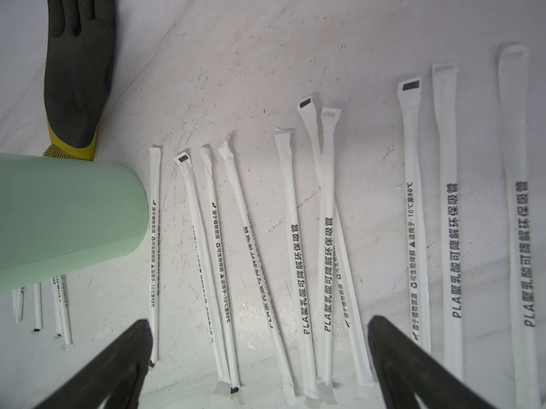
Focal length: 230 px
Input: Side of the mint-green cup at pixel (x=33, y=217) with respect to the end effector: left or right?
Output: Going by the photo, left.
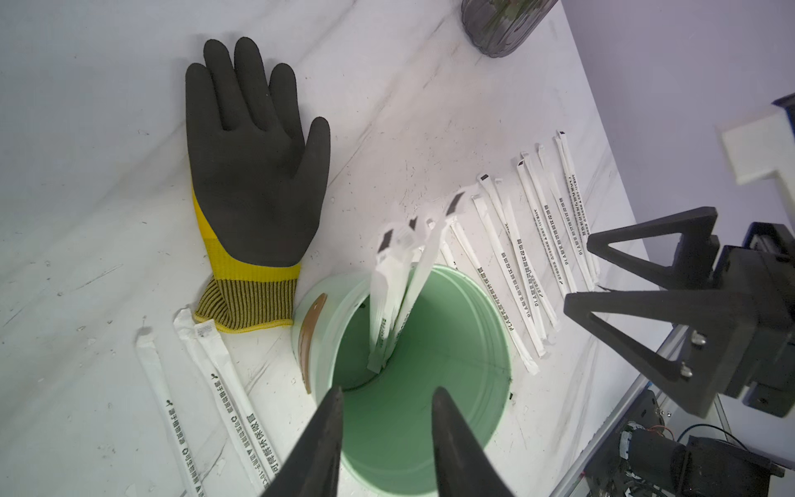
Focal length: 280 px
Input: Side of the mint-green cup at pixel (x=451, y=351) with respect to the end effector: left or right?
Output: Going by the photo, right.
